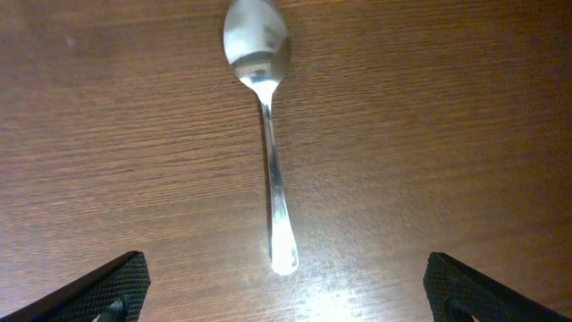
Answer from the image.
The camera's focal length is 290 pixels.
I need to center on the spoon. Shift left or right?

Left.

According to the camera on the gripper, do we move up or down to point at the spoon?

Up.

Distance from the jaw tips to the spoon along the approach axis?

4.9 inches.

